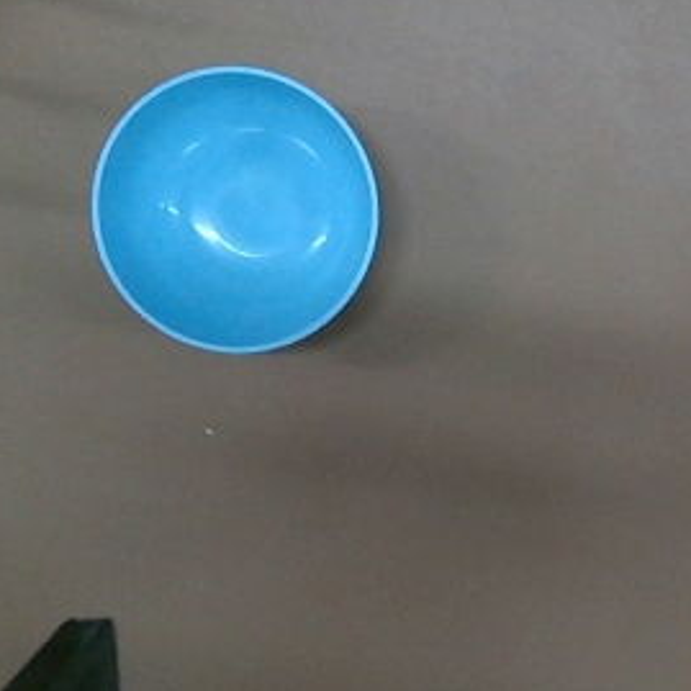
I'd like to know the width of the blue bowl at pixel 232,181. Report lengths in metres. I'd estimate 0.134 metres.
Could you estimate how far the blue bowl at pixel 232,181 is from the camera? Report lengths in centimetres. Its depth is about 49.9 centimetres.
